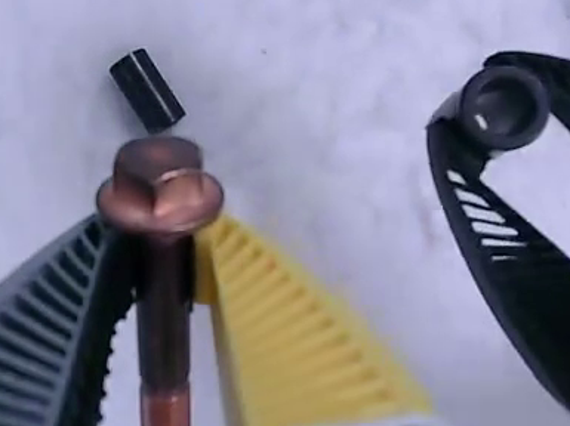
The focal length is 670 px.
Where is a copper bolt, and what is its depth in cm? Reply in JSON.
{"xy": [162, 271], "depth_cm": 11.3}
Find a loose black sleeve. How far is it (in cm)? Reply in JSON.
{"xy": [148, 90], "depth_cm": 27.3}
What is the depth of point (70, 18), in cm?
28.7
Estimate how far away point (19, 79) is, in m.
0.287
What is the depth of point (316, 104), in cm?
28.9
